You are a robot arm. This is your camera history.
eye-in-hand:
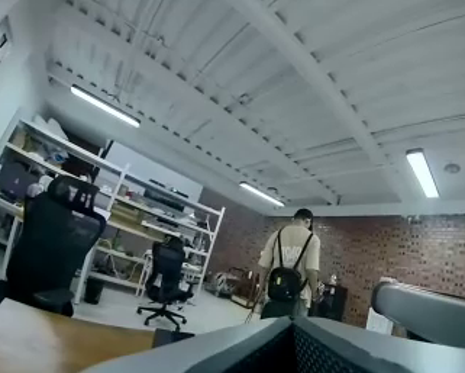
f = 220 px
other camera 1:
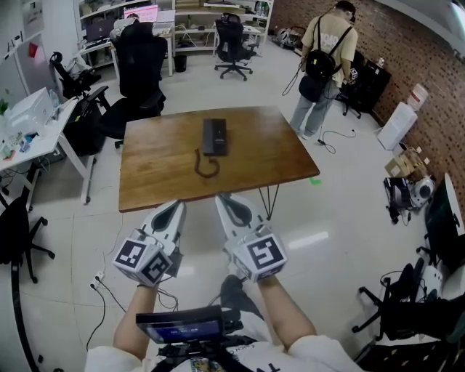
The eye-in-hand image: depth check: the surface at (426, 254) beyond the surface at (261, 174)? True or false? false
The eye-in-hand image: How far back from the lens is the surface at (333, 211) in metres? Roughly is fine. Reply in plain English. Maybe 4.2 meters.
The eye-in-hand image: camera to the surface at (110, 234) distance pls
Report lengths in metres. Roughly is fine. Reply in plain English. That's 4.1 meters.
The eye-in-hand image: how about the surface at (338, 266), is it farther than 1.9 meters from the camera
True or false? true
